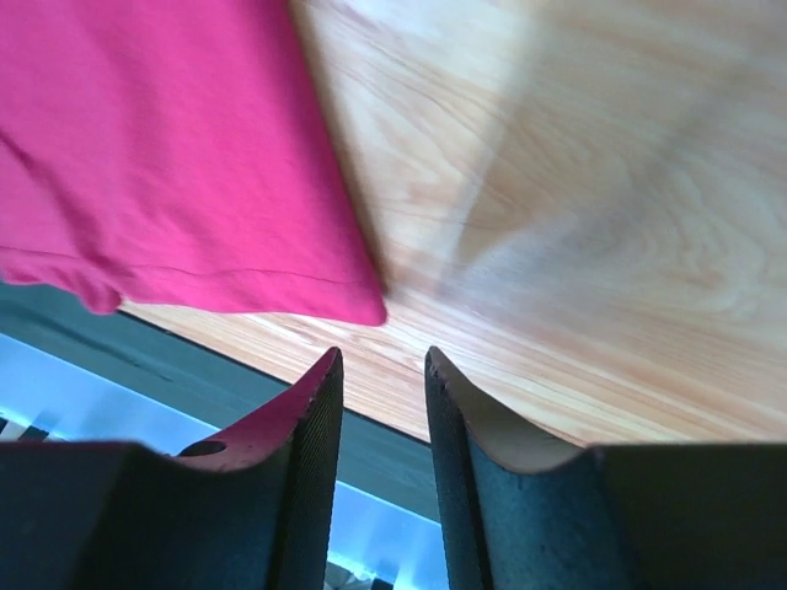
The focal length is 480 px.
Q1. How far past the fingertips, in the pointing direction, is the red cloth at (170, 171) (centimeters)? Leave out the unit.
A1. 4.1

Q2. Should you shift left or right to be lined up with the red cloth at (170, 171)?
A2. left

